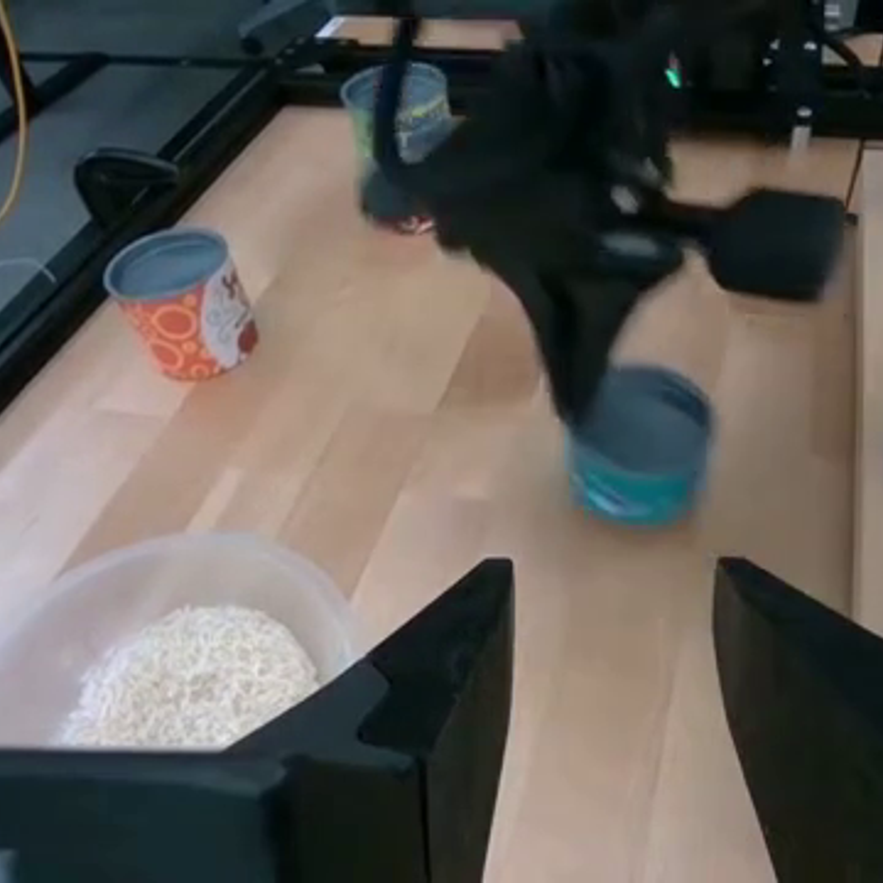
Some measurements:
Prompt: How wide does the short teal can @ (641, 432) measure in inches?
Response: 2.3 inches

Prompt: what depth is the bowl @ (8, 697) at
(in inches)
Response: 11.3 inches

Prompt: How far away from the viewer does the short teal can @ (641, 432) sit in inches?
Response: 13.3 inches

